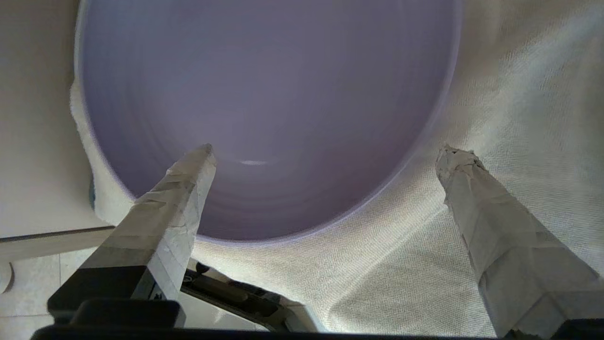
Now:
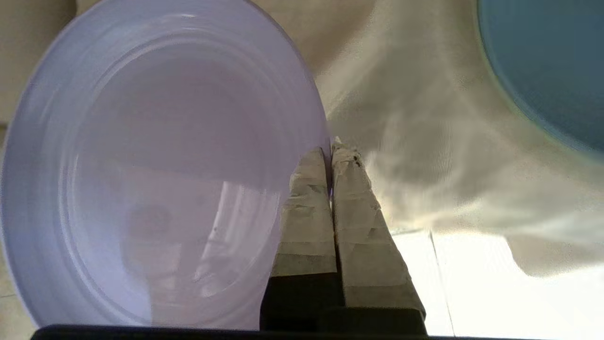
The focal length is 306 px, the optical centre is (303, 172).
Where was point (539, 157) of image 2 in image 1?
out of view
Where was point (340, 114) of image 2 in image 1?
[405, 272]
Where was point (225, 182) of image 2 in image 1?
out of view
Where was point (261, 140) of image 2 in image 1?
out of view
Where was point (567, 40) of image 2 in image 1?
out of view
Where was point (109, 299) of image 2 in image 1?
out of view
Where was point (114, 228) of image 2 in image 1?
out of view
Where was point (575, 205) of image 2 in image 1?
out of view
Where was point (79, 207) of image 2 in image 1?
out of view
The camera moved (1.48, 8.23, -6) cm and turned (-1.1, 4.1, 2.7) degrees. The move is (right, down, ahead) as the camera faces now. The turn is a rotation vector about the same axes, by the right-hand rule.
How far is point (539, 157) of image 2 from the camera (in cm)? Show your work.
Match in image 1: out of view, so can't triangulate
Estimated depth ~ 16.1 cm
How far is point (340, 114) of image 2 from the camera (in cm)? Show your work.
Match in image 1: (405, 272)
Lens distortion: small
With the camera's turn undone = (405, 272) rotated by (1.1, -4.1, -2.7) degrees = (385, 259)
Disparity in y = 259 - 114 = 145 px
Pixels from centre = 259 - 172 = 87 px
Depth = (focal length * move down - pixels from centre * move ahead) / disparity = (306 * 8.23 - 87 * (-6)) / 145 = (2518.38 - (-522)) / 145 = 3040.38 / 145 = 21.0 cm
